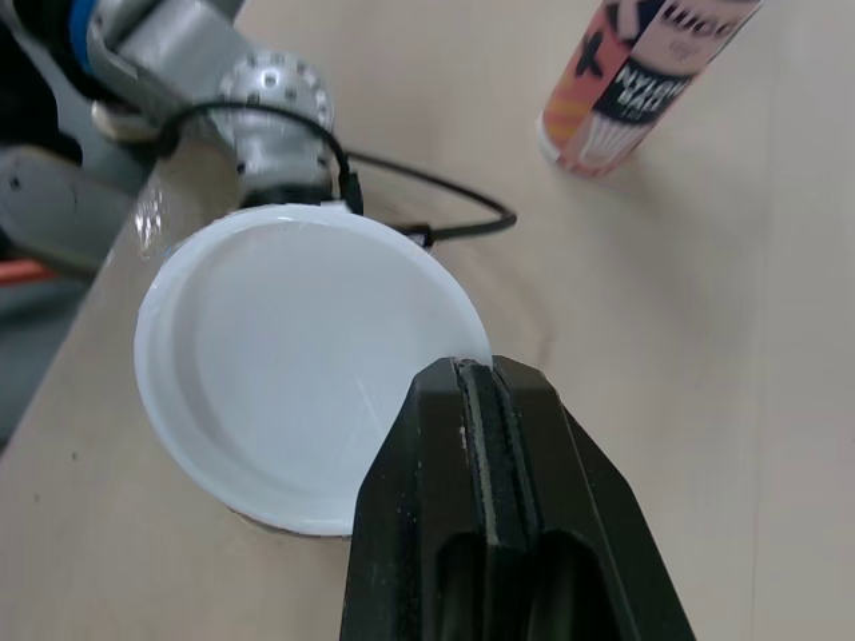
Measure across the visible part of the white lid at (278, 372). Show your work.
Actual span: about 6.2 cm
Opposite edges: (192, 477), (394, 231)
Apparent span = sqrt((394 - 192)^2 + (477 - 231)^2) = 318 px
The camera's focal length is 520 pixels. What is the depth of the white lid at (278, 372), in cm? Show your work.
Distance from the camera = focal length * actual span / apparent span = 520 * 6.2 / 318 = 10.1 cm
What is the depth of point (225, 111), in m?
0.23
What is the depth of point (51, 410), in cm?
23.5
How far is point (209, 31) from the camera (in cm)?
24.6
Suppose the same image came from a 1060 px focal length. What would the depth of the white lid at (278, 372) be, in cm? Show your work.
Distance from the camera = focal length * actual span / apparent span = 1060 * 6.2 / 318 = 20.7 cm
